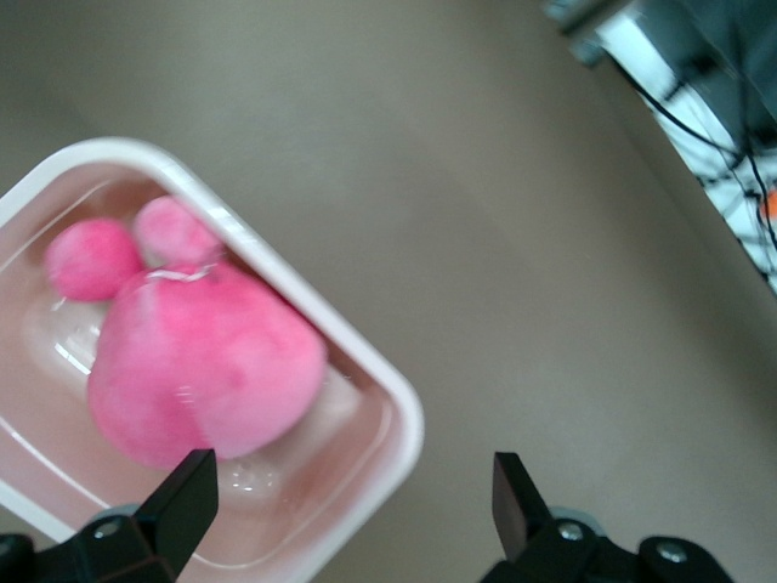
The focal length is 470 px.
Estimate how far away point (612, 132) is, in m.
0.54
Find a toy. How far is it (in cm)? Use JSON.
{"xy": [209, 363], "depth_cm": 32.4}
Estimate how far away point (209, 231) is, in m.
0.33
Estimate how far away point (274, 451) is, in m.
0.46
